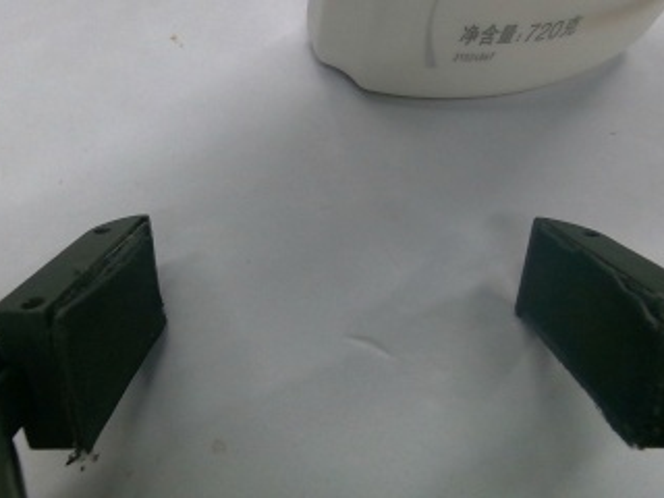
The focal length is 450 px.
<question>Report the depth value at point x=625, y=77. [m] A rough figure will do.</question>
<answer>0.14</answer>
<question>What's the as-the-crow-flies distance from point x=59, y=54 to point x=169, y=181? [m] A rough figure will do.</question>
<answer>0.06</answer>
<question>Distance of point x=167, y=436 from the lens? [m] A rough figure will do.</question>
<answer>0.09</answer>
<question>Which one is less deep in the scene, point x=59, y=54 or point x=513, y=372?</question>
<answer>point x=513, y=372</answer>
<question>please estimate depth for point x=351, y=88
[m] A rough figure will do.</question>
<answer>0.13</answer>
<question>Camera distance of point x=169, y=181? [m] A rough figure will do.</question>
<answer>0.11</answer>
